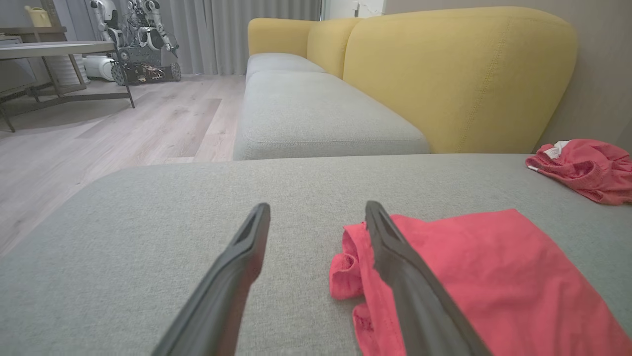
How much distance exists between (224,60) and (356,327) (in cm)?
381.7

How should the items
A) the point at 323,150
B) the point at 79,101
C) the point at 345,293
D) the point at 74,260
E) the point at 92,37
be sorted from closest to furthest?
the point at 345,293, the point at 74,260, the point at 323,150, the point at 79,101, the point at 92,37

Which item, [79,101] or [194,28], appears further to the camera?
[194,28]

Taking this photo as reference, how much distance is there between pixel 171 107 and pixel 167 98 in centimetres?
29.1

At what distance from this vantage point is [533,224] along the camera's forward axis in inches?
9.66

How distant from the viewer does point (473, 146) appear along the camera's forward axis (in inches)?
26.92

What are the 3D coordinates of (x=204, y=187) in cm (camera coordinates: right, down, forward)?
(-16.2, 1.3, 34.8)

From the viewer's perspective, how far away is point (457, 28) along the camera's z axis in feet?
2.237

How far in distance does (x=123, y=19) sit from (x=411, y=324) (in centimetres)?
393.9

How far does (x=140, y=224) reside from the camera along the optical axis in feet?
0.903

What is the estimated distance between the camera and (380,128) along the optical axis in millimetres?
701

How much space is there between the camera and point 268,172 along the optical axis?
1.313 feet

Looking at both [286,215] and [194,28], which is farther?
[194,28]

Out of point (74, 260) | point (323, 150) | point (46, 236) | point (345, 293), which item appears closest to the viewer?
point (345, 293)

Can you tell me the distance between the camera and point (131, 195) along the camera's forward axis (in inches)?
12.96

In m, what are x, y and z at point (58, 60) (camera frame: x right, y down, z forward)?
(-2.362, -1.081, 2.117)

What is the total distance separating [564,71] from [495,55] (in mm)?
218

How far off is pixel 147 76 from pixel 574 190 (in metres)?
3.440

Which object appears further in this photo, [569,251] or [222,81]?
[222,81]

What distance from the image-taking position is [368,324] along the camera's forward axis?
0.586 feet

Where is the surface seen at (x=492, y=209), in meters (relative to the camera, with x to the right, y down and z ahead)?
(0.240, 0.043, 0.321)

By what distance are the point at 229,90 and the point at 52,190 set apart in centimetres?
188.7

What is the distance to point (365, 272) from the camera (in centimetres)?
18.5
